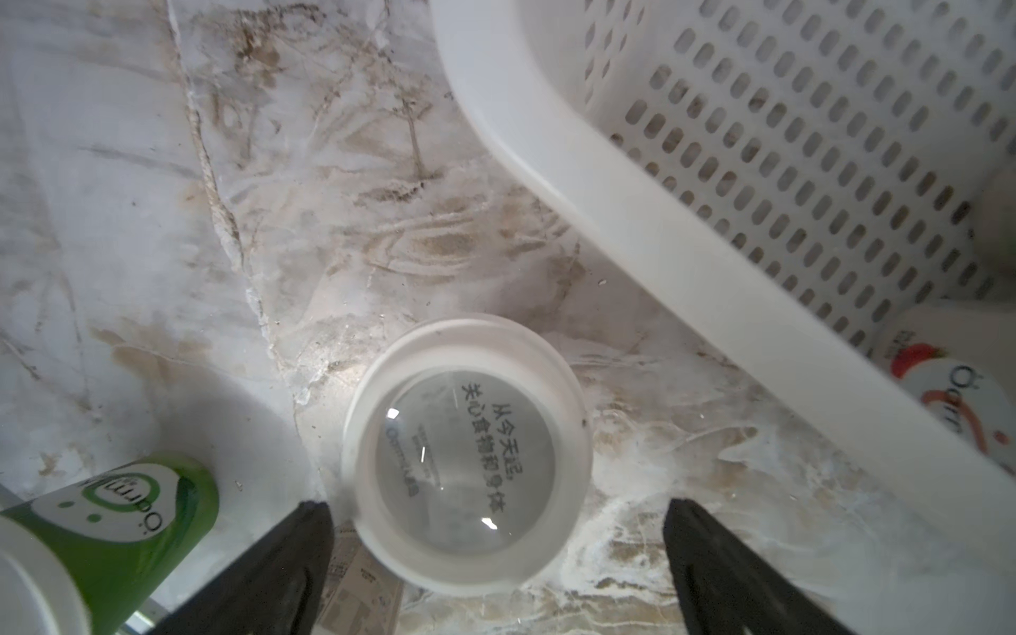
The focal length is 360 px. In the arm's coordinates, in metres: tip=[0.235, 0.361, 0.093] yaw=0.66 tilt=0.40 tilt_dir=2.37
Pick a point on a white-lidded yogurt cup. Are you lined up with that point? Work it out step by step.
White-lidded yogurt cup: at (466, 455)
Spot straight below the gripper: (504, 507)
Offset right in the image: about -0.011 m
Offset up in the image: about 0.011 m
Image right, in the arm's axes = (cos(yaw), sin(yaw)) = (cos(0.66), sin(0.66)) = (0.790, 0.613)
Image up, in the arm's axes = (-sin(yaw), cos(yaw)) = (-0.613, 0.790)
Move = offset right * image right + offset up * image up = -0.011 * (0.790, 0.613) + 0.011 * (-0.613, 0.790) = (-0.015, 0.002) m
Target = tip + move = (0.235, 0.361) + (-0.015, 0.002) = (0.220, 0.363) m
Distance to move = sqrt((-0.015)^2 + 0.002^2) = 0.015 m
Lined up (within 0.02 m)? 0.015 < 0.02, so yes
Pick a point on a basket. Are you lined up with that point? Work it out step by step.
Basket: at (661, 248)
Spot straight below the gripper: (504, 507)
Offset right in the image: about 0.026 m
Offset up in the image: about 0.063 m
Image right, in the arm's axes = (cos(yaw), sin(yaw)) = (cos(0.66), sin(0.66)) = (0.790, 0.613)
Image up, in the arm's axes = (-sin(yaw), cos(yaw)) = (-0.613, 0.790)
Move = offset right * image right + offset up * image up = 0.026 * (0.790, 0.613) + 0.063 * (-0.613, 0.790) = (-0.018, 0.066) m
Target = tip + move = (0.235, 0.361) + (-0.018, 0.066) = (0.217, 0.427) m
Distance to move = sqrt((-0.018)^2 + 0.066^2) = 0.068 m
Lined up (within 0.02 m)? 0.068 >= 0.02, so no
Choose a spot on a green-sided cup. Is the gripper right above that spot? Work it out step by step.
Green-sided cup: at (115, 522)
Spot straight below the gripper: (504, 507)
Offset right in the image: about -0.148 m
Offset up in the image: about -0.027 m
Image right, in the arm's axes = (cos(yaw), sin(yaw)) = (cos(0.66), sin(0.66)) = (0.790, 0.613)
Image up, in the arm's axes = (-sin(yaw), cos(yaw)) = (-0.613, 0.790)
Move = offset right * image right + offset up * image up = -0.148 * (0.790, 0.613) + (-0.027) * (-0.613, 0.790) = (-0.100, -0.112) m
Target = tip + move = (0.235, 0.361) + (-0.100, -0.112) = (0.135, 0.249) m
Distance to move = sqrt((-0.100)^2 + (-0.112)^2) = 0.150 m
Lined up (within 0.02 m)? 0.150 >= 0.02, so no
